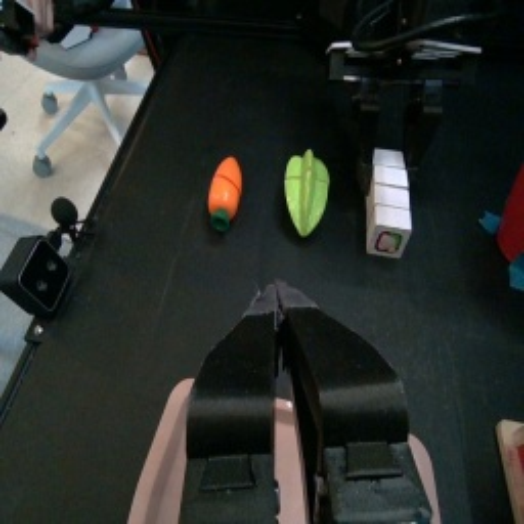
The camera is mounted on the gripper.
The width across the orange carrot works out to 3.3 cm.
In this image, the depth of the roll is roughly 32.0 cm.
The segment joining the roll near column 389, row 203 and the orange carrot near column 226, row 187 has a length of 16.9 cm.
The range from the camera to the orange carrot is 34.7 cm.
